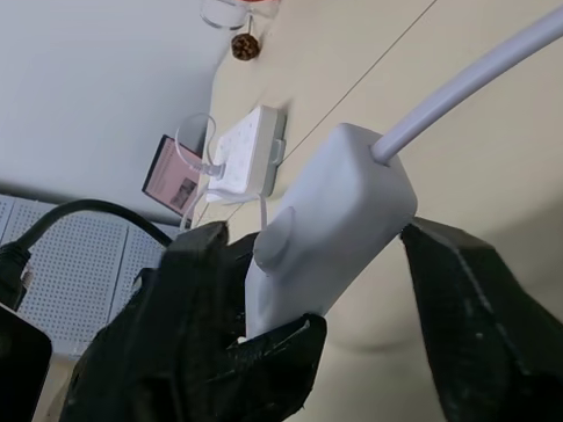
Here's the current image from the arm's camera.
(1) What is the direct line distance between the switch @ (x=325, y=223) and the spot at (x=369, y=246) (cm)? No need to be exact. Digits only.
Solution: 1
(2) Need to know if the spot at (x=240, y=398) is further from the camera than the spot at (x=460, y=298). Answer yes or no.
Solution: yes
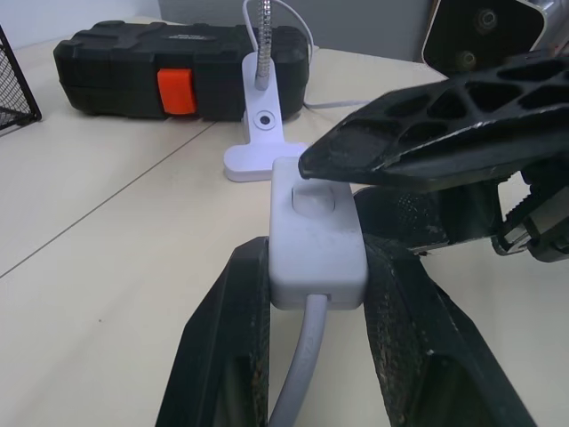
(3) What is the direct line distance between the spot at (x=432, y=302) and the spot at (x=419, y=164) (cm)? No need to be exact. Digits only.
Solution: 3
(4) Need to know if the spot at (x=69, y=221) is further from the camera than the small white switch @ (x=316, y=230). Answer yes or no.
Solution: yes
